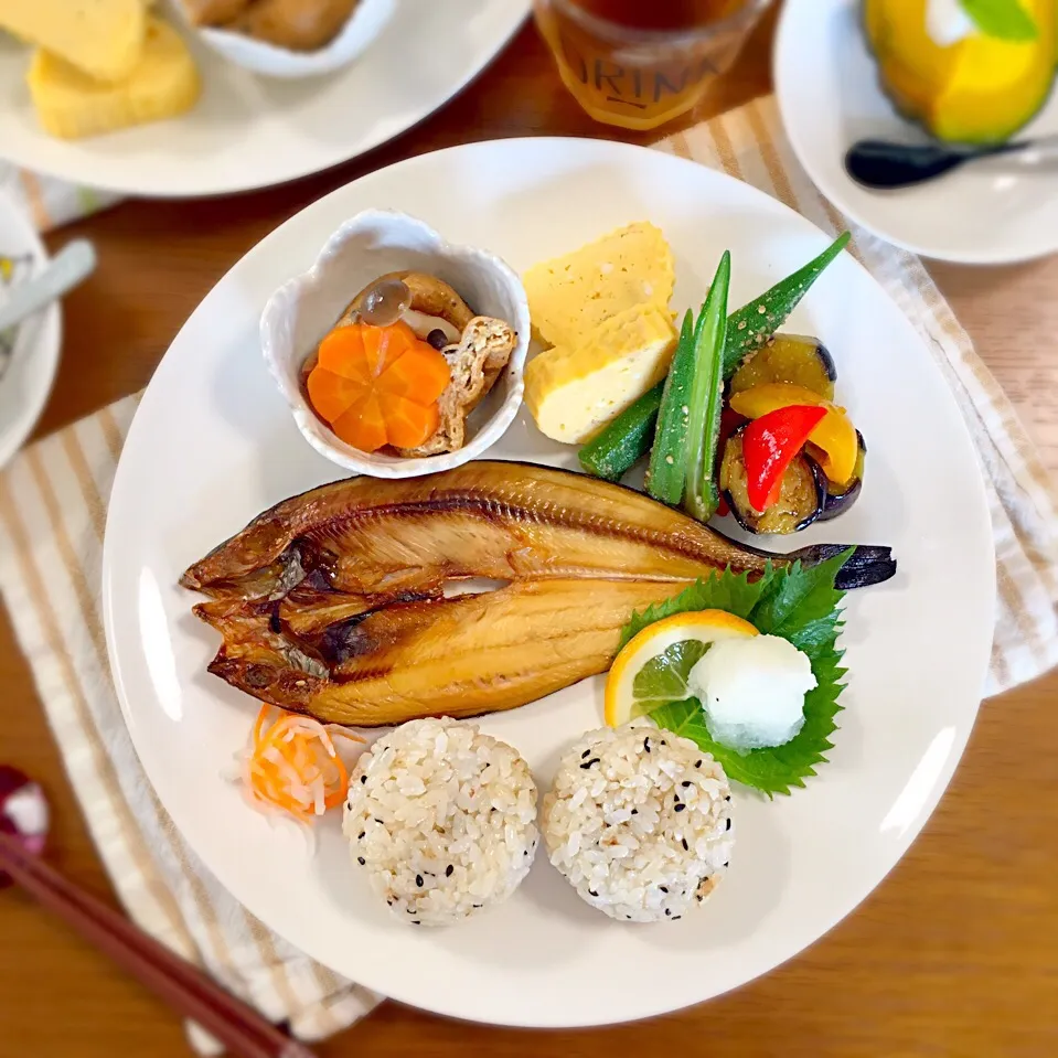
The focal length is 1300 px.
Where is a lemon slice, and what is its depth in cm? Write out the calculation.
Pixel: (664, 661)
Edge pixels: (606, 707), (727, 612)
Apparent size = √((727 − 606)² + (707 − 612)²) = 154 px
Physical size ≈ 4.8 cm
Depth = focal length × physical size ÷ apparent size = 1300 × 4.8 ÷ 154 = 40.5 cm
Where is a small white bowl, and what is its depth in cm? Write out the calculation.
Pixel: (346, 280)
Edge pixels: (274, 294), (523, 364)
Apparent size = √((523 − 274)² + (364 − 294)²) = 259 px
Physical size ≈ 7.9 cm
Depth = focal length × physical size ÷ apparent size = 1300 × 7.9 ÷ 259 = 39.7 cm
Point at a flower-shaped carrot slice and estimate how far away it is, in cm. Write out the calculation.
Pixel: (377, 386)
Edge pixels: (316, 364), (437, 406)
Apparent size = √((437 − 316)² + (406 − 364)²) = 128 px
Physical size ≈ 3.8 cm
Depth = focal length × physical size ÷ apparent size = 1300 × 3.8 ÷ 128 = 38.6 cm
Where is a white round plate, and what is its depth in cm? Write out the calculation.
Pixel: (547, 920)
Edge pixels: (110, 503), (978, 695)
Apparent size = √((978 − 110)² + (695 − 503)²) = 889 px
Physical size ≈ 28.0 cm
Depth = focal length × physical size ÷ apparent size = 1300 × 28.0 ÷ 889 = 40.9 cm
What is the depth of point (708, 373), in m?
0.403
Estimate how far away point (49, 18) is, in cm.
39.3
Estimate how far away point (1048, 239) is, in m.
0.417
